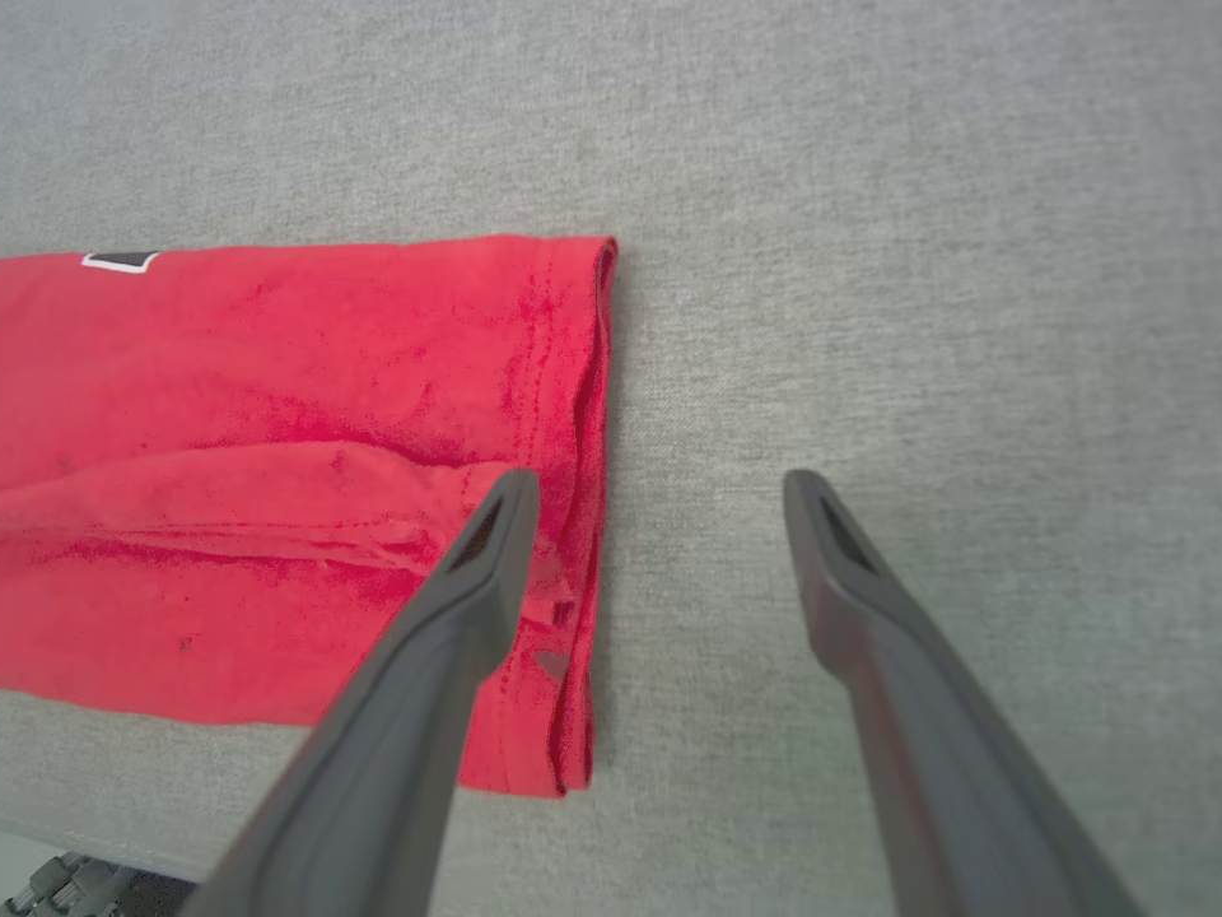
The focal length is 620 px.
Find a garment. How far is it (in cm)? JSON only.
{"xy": [181, 443], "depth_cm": 17.6}
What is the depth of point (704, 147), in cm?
15.6
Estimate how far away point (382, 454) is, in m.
0.150
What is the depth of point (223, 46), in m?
0.212
